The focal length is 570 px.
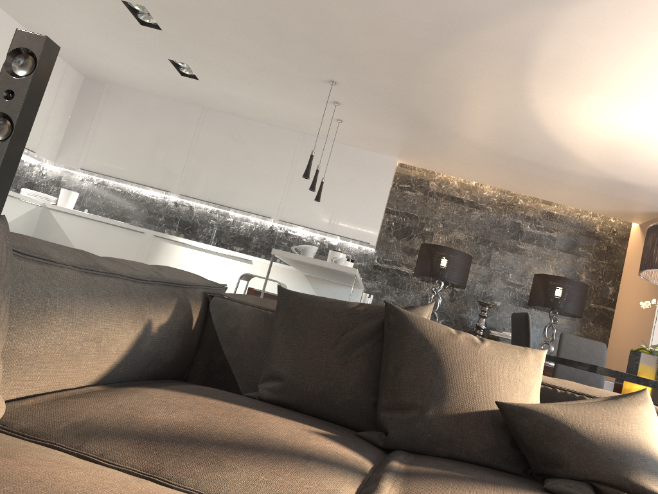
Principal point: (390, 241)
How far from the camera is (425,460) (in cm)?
123

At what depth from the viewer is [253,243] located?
21.4 feet

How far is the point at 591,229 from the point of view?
6.70m

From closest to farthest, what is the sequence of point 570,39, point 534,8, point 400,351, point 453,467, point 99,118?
point 453,467 → point 400,351 → point 534,8 → point 570,39 → point 99,118

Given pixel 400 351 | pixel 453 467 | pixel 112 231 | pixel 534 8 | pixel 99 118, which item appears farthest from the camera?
pixel 99 118

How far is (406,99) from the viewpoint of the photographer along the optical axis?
184 inches

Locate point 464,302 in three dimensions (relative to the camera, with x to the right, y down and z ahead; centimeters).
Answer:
(85, 71, 654)

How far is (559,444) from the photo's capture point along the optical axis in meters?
1.26

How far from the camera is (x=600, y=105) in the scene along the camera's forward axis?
3895 mm

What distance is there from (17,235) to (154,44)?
423 cm

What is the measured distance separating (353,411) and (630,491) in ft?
2.15

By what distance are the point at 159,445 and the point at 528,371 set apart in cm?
94

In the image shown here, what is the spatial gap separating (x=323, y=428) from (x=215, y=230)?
17.7 feet

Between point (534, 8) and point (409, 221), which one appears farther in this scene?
point (409, 221)

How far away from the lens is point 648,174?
4.93 meters

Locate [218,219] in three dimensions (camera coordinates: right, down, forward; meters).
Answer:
(-2.00, -0.25, 6.56)

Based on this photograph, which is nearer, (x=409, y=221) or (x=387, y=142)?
(x=387, y=142)

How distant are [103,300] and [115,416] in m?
0.32

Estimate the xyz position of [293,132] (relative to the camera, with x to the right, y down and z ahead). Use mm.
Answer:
(-1104, -1225, 6385)

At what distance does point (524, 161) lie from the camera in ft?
17.8

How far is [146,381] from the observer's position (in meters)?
1.45

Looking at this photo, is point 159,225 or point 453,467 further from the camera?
point 159,225

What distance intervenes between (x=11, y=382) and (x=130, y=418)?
0.23 meters
